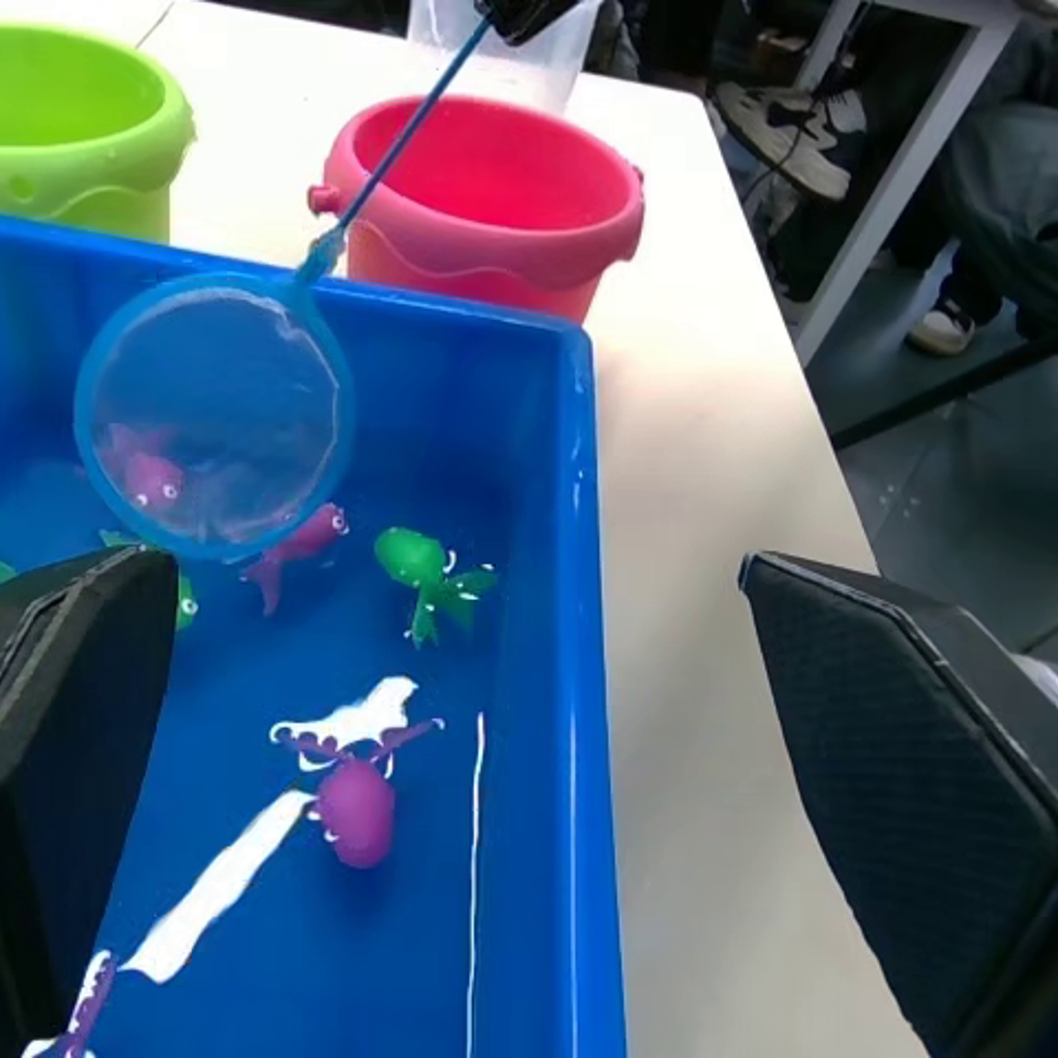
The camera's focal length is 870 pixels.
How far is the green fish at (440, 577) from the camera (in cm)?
25.2
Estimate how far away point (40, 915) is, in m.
0.06
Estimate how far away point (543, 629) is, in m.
0.19
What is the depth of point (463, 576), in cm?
26.0
